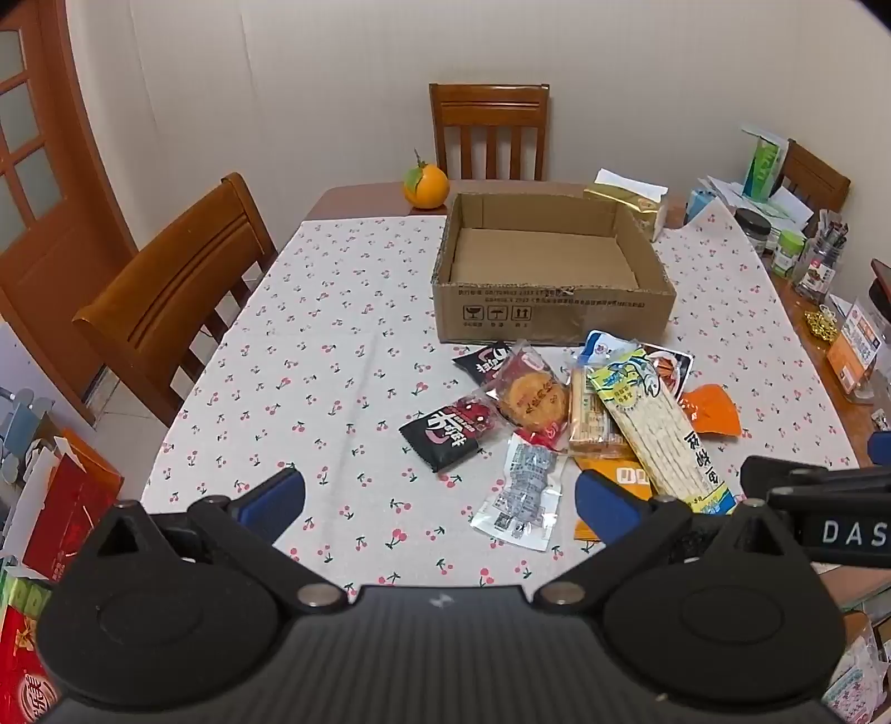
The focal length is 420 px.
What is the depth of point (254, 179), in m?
1.447
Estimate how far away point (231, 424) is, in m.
0.391
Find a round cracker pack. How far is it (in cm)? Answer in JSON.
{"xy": [532, 396], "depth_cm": 36.0}
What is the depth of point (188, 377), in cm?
53.7
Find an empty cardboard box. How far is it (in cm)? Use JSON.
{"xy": [552, 312], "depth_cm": 40.8}
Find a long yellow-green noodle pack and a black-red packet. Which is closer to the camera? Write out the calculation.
Long yellow-green noodle pack: pixel (657, 424), depth ≈ 31.1 cm
Black-red packet: pixel (446, 435), depth ≈ 35.2 cm
Depths: 31.1 < 35.2
Closer: long yellow-green noodle pack
